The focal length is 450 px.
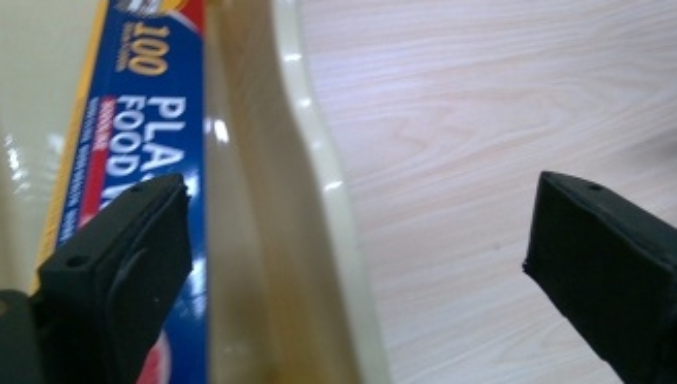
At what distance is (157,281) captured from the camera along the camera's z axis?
82 mm

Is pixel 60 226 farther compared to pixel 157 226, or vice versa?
pixel 60 226

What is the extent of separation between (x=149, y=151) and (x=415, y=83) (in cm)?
22.2

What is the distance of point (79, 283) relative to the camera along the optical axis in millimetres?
63

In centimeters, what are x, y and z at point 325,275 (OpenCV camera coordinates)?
(-0.5, 2.8, 15.5)

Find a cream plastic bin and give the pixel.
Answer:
(312, 129)

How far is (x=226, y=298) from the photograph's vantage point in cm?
28.5

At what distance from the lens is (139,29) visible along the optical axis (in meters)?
0.20

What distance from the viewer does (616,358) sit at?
3.13 inches

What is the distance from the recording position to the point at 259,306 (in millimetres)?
291

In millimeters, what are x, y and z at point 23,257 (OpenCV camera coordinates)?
(-177, 37, 244)

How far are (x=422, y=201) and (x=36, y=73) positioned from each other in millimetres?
263

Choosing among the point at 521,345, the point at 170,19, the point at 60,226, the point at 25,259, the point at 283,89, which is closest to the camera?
the point at 60,226

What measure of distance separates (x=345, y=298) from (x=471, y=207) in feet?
0.72

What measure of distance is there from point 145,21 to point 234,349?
19.9 centimetres

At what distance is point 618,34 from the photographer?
0.40 meters

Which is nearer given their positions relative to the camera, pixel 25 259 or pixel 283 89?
pixel 283 89

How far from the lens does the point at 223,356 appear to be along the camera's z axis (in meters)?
0.28
